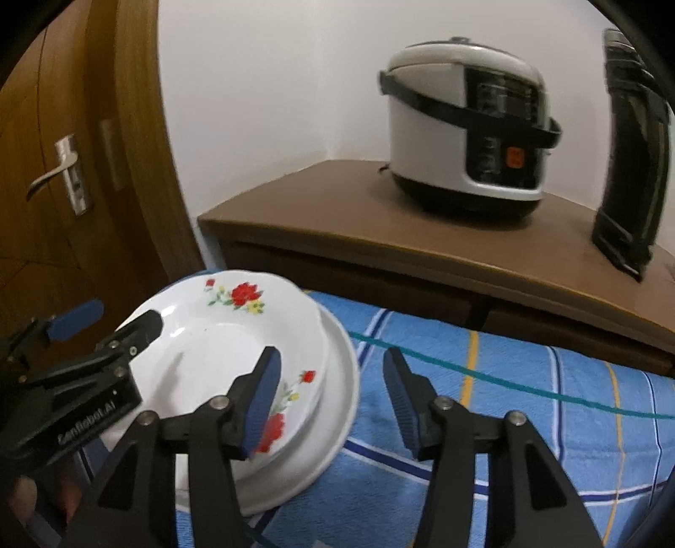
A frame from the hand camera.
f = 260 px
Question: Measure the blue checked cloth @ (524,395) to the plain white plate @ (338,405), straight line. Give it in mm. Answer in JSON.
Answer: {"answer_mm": 133}

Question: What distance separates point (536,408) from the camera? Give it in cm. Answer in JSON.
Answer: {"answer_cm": 12.1}

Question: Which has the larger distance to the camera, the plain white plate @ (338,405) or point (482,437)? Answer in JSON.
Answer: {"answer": "plain white plate @ (338,405)"}

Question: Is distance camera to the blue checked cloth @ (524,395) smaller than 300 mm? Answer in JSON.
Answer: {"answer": true}

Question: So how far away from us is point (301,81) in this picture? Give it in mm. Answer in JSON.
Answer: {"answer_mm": 420}

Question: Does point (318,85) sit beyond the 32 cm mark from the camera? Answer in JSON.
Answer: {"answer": true}

